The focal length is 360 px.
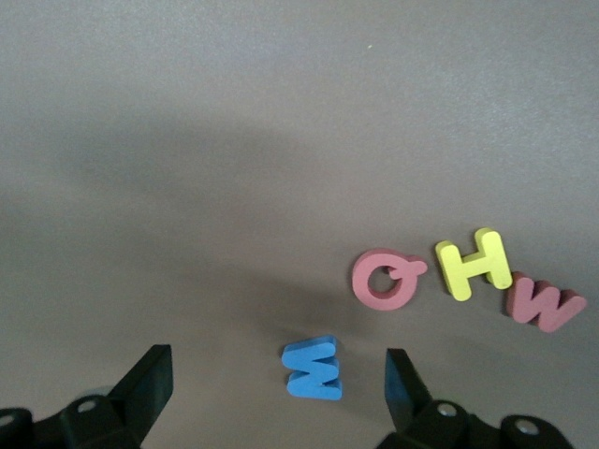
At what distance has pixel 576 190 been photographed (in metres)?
0.17

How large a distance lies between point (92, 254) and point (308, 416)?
0.16 metres

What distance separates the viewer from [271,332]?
20.9cm

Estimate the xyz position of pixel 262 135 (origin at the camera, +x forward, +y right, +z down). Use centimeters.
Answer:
(18.0, -2.0, -4.6)

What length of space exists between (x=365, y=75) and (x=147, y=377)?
155mm

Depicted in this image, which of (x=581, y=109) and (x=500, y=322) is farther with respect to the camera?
(x=500, y=322)

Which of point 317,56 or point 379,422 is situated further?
point 379,422

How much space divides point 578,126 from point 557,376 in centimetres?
13.3

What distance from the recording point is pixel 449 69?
0.537 ft

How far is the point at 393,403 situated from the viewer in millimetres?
136

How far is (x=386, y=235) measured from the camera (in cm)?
18.7

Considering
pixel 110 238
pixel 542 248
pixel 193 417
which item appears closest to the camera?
pixel 542 248

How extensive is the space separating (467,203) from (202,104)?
0.459 ft

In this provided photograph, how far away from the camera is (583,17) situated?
153 mm

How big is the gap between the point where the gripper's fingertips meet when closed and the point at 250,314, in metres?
0.05

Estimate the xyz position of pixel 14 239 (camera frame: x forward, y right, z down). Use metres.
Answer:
(0.210, -0.168, 0.007)

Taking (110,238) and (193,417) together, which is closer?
(110,238)

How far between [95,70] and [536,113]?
0.21m

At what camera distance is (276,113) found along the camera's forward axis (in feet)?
0.58

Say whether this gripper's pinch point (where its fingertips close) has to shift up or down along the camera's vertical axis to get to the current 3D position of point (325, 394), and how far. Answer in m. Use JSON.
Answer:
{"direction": "down", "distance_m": 0.033}

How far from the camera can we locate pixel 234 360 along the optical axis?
0.22 metres

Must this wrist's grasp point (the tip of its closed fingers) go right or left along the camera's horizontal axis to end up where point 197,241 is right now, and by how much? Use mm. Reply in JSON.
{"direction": "left", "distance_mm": 47}

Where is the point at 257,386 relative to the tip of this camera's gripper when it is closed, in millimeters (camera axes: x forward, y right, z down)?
(56, -17, 34)

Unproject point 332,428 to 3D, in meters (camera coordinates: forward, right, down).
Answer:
(0.222, 0.019, 0.124)

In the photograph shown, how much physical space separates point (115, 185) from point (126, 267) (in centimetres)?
4.7

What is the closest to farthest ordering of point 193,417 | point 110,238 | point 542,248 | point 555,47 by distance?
point 555,47 < point 542,248 < point 110,238 < point 193,417

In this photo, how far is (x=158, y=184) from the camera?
192 mm
